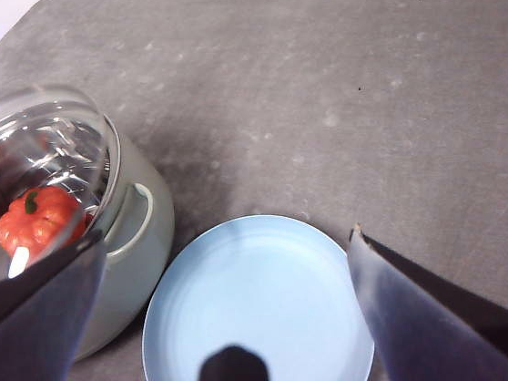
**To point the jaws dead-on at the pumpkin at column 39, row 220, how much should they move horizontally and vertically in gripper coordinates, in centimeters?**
17 left, 12 down

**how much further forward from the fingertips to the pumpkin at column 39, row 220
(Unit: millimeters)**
222

